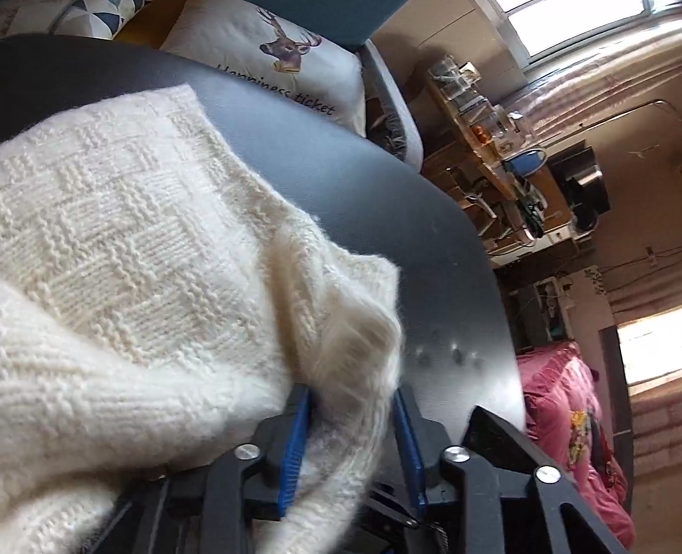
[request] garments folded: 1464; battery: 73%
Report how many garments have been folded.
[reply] 1464 garments
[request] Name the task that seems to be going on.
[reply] Handling or folding a knit garment
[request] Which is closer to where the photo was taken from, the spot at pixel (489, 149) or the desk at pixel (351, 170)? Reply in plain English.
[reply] The desk at pixel (351, 170).
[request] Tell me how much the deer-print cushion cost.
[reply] I can't tell what the cushion cost from the photo.
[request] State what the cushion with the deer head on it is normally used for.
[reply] It is normally used for resting or leaning on comfortably.
